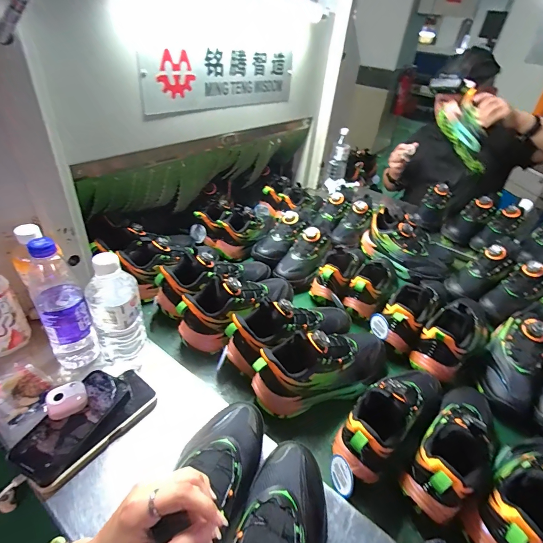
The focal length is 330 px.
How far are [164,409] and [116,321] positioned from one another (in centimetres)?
46.4

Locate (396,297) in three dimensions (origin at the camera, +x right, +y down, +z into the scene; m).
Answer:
(0.258, 0.052, 0.682)

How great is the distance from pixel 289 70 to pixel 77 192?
62.6 centimetres

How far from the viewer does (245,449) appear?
42.4cm

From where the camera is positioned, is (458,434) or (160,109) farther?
(160,109)

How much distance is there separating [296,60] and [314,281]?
0.601 meters

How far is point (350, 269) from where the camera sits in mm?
752

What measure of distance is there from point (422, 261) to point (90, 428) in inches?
31.23

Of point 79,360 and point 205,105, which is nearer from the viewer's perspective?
point 79,360

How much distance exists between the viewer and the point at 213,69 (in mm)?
690

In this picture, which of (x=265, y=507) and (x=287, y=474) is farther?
(x=287, y=474)

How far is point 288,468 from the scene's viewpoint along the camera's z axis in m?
0.406

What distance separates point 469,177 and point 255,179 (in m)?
0.765

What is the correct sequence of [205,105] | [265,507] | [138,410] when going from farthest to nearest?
[205,105] → [138,410] → [265,507]

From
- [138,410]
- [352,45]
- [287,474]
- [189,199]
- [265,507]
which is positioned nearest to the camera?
[265,507]

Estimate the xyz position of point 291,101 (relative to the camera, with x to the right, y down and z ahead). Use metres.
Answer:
(0.059, -0.492, 0.945)

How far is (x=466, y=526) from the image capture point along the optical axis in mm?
422

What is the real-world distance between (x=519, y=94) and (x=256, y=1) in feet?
4.211

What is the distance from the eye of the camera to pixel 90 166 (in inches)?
23.44

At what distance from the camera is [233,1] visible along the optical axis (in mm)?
678

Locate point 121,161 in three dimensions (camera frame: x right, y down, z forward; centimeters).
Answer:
(-28.8, -21.2, 64.2)

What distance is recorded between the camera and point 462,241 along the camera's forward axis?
98.2 cm

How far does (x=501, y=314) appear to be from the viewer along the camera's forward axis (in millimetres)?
736
